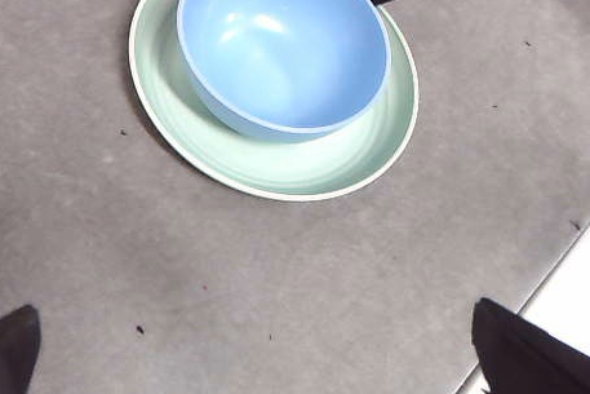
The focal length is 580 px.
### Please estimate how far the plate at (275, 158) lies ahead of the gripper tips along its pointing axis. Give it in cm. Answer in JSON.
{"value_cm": 26}

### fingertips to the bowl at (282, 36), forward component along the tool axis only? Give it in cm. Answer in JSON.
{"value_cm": 32}

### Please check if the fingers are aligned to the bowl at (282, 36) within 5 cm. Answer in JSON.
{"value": true}

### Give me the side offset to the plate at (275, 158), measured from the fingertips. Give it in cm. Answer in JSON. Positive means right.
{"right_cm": 1}

